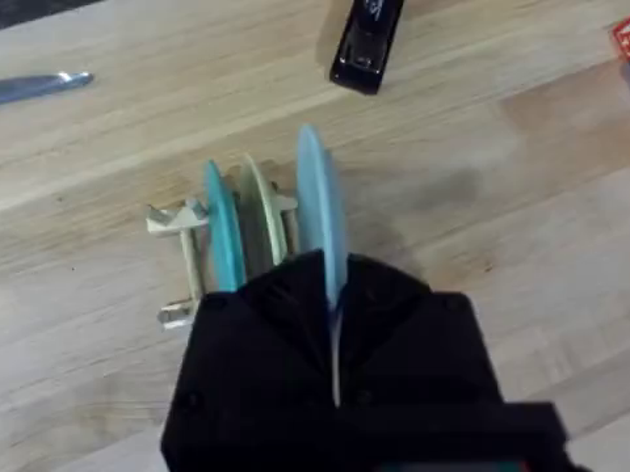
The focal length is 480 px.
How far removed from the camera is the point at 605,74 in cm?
40.9

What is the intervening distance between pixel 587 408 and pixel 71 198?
0.42 metres

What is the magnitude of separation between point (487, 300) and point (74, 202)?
1.054ft

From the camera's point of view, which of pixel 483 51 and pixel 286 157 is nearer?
pixel 286 157

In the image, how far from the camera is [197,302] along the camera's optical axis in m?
0.34

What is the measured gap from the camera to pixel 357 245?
371 millimetres

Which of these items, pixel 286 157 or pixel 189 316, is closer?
pixel 189 316

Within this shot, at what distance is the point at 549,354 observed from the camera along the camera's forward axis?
37.5cm

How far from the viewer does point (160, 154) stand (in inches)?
14.37

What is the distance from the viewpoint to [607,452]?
37.1 centimetres

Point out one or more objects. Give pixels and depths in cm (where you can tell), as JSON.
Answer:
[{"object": "pale yellow-cream plate", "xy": [259, 216], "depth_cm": 26.0}, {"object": "small pale wooden dish rack", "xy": [187, 255], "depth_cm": 34.9}, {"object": "teal-blue plate", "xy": [221, 237], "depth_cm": 24.7}, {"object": "black stapler", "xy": [366, 42], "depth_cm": 35.8}, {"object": "light blue round plastic plate", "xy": [314, 211]}]

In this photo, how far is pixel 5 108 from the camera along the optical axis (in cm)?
35.8

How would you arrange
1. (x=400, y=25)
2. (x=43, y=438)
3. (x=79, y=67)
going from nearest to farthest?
(x=43, y=438), (x=79, y=67), (x=400, y=25)

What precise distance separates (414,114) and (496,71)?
0.276 feet

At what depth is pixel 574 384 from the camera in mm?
374

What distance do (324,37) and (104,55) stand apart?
0.562ft

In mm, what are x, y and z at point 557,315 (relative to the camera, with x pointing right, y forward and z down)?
(194, 380, 64)

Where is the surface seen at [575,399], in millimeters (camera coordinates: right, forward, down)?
(205, 373, 129)
